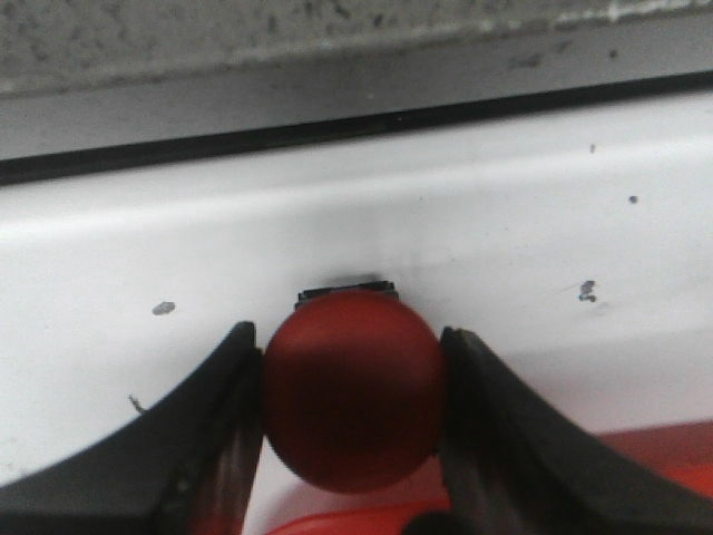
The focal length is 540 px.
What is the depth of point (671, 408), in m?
0.18
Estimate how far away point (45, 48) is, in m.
0.10
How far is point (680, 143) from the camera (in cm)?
19.4
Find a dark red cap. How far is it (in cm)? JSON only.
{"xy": [350, 390], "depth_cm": 10.3}
